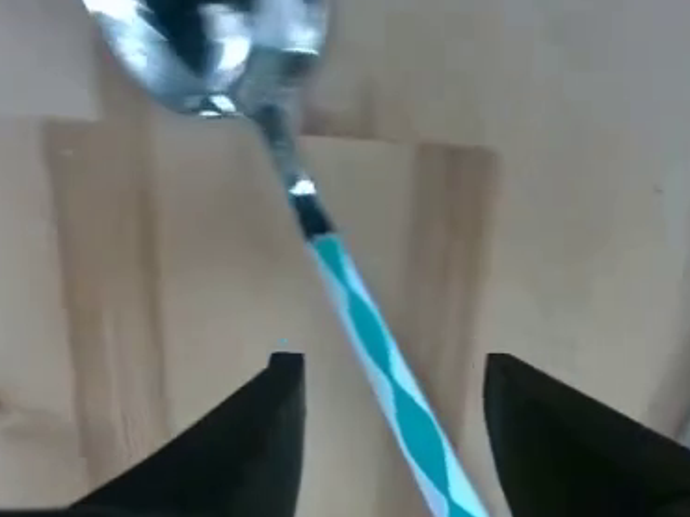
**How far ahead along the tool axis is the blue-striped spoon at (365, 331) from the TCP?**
Approx. 29 millimeters

